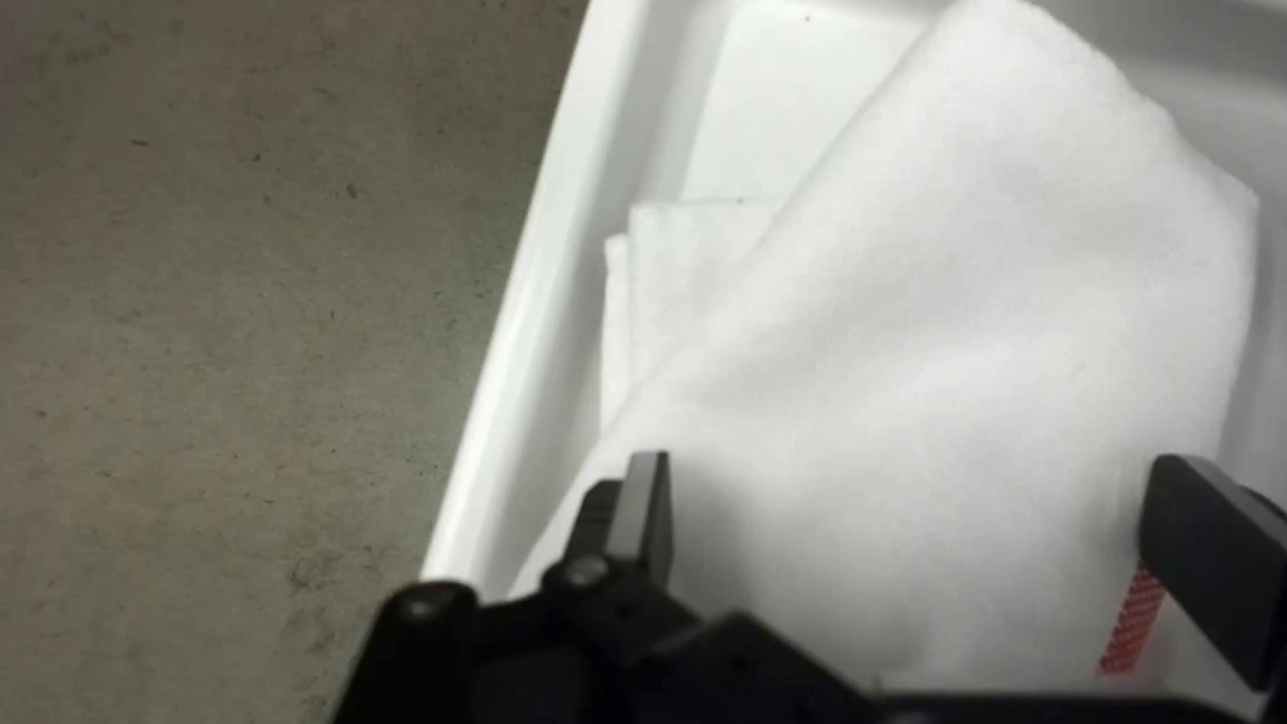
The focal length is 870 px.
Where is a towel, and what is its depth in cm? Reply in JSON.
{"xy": [968, 335], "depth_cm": 16.1}
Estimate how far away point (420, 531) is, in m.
0.96
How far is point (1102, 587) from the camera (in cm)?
16.0
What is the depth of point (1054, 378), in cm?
16.0
